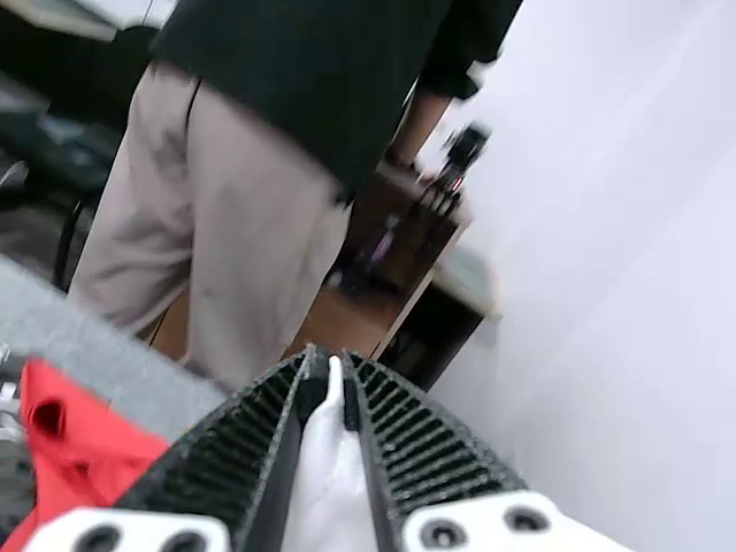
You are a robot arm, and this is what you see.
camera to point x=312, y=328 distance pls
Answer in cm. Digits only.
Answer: 108.5
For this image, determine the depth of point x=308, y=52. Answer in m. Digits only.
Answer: 0.594
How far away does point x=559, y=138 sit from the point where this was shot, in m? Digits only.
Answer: 1.299
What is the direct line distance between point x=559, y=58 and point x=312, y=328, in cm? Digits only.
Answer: 86.7
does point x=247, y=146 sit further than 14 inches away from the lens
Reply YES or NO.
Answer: YES
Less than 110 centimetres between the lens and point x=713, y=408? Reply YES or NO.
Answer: YES
